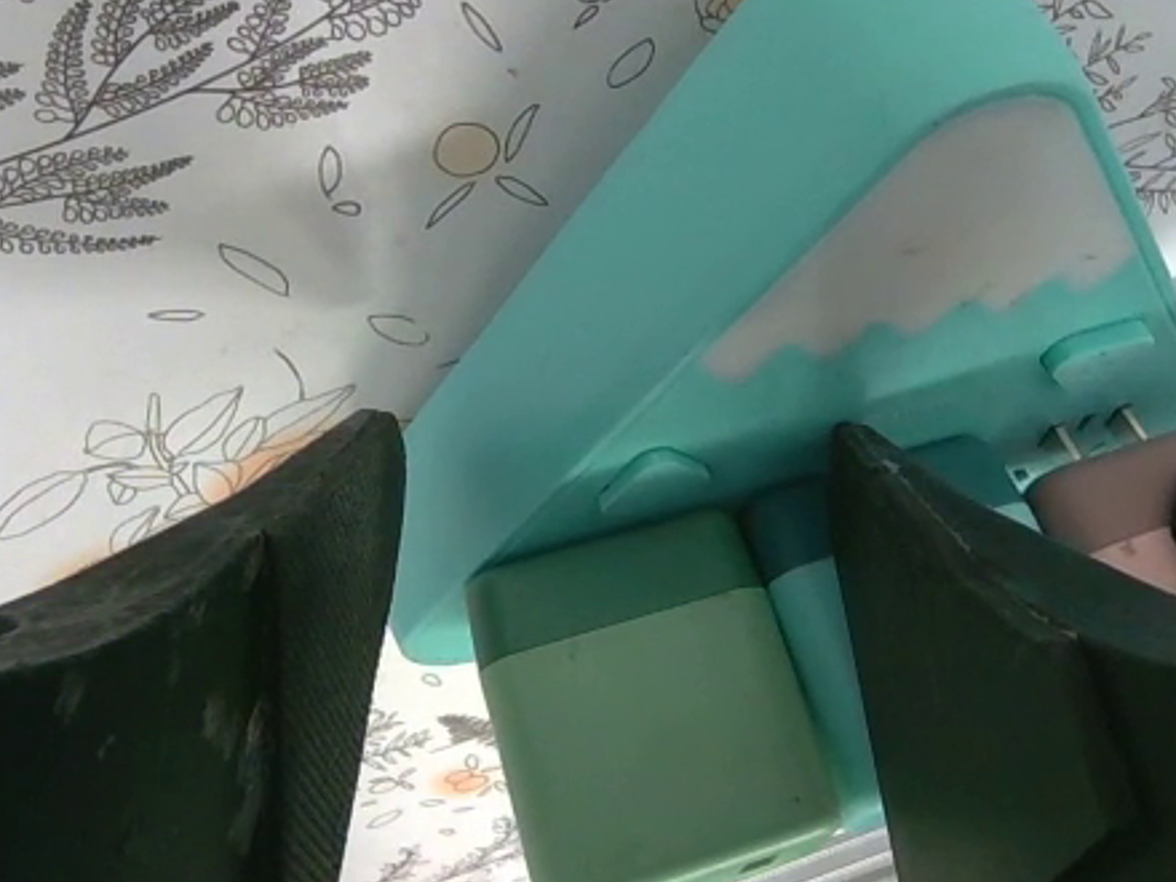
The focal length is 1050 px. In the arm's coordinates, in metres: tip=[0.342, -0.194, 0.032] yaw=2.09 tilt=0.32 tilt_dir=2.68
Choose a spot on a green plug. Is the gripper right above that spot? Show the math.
Green plug: at (637, 730)
Where the gripper would land: (608, 436)
Offset right in the picture ≈ -0.006 m, ignoring height (the point only appears right of the landing spot because of the viewpoint)
Offset up in the picture ≈ -0.016 m
Picture right, in the arm's axes = (cos(yaw), sin(yaw)) = (cos(2.09), sin(2.09)) = (-0.496, 0.868)
Picture up, in the arm's axes = (-sin(yaw), cos(yaw)) = (-0.868, -0.496)
Move = offset right × picture right + offset up × picture up = -0.006 × (-0.496, 0.868) + (-0.016) × (-0.868, -0.496) = (0.017, 0.003) m
Goal = tip + move = (0.342, -0.194) + (0.017, 0.003) = (0.359, -0.191) m
Distance to move = √(0.017² + 0.003²) = 0.017 m
Lined up (within 0.02 m)? 0.017 < 0.02, so yes
